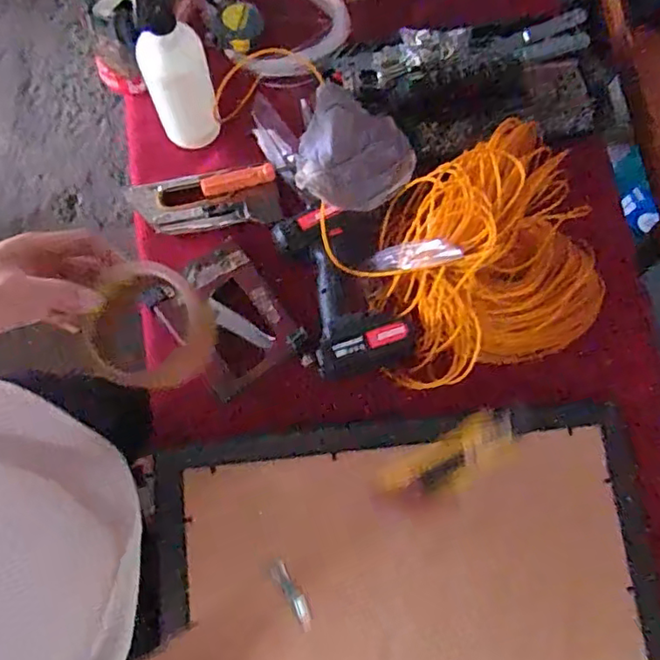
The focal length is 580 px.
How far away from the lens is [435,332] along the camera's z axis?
2.088ft

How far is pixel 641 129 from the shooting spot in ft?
2.508

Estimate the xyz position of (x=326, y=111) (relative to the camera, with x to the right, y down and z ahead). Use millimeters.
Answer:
(-5, -252, 671)

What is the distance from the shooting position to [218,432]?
0.641 meters

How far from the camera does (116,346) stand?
63.1 cm

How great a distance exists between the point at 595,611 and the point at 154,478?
1.567 ft

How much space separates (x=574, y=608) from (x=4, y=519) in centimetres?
54.1

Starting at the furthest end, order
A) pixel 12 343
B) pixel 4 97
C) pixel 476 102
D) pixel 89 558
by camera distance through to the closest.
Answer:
pixel 4 97
pixel 476 102
pixel 12 343
pixel 89 558

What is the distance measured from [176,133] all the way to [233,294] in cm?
21.1

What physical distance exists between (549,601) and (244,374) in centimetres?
40.0

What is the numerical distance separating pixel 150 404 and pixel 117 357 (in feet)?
0.205

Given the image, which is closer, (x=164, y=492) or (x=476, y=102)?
(x=164, y=492)

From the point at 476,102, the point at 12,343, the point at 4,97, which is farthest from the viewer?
the point at 4,97

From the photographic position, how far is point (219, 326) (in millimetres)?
665

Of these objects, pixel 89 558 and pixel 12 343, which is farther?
pixel 12 343

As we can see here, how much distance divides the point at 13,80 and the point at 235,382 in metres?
1.413

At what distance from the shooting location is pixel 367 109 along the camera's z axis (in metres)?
0.700

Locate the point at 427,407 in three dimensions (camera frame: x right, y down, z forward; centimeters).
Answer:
(10.7, 8.5, 63.8)

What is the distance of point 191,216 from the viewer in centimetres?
69.1

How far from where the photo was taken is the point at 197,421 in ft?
2.106

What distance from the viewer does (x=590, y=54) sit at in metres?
0.751

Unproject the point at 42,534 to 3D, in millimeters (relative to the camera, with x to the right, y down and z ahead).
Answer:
(-180, 128, 365)
